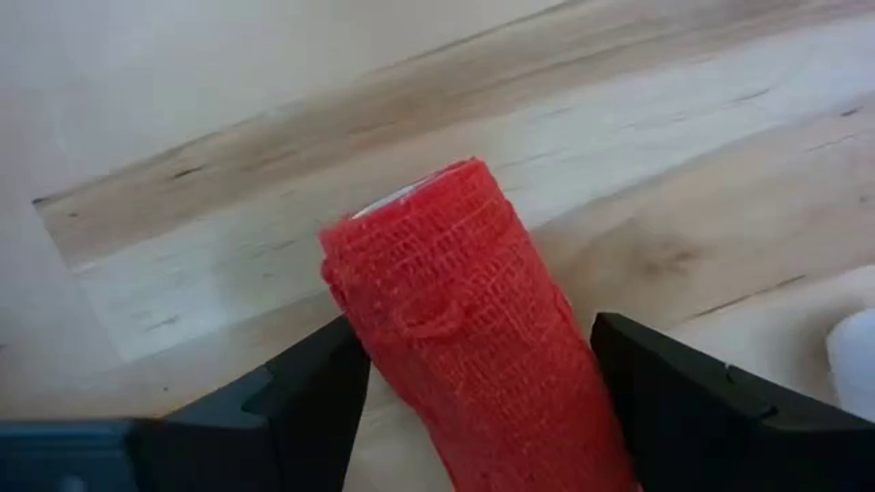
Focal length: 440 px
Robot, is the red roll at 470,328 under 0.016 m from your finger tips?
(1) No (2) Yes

(1) No

